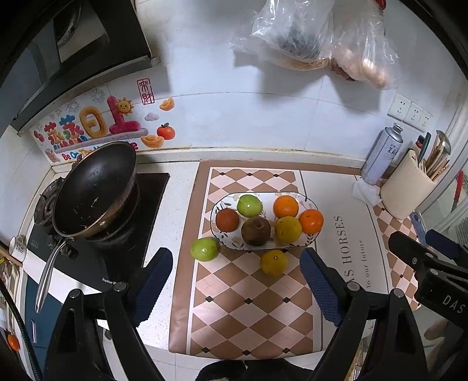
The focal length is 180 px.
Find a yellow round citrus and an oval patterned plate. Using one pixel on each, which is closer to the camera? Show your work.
Yellow round citrus: at (274, 262), depth ≈ 33.1 cm
Oval patterned plate: at (304, 239), depth ≈ 39.6 cm
Comparison: 33.1 < 39.6
Answer: yellow round citrus
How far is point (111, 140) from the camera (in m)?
0.510
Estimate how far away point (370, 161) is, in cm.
47.6
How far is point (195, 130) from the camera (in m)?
0.502
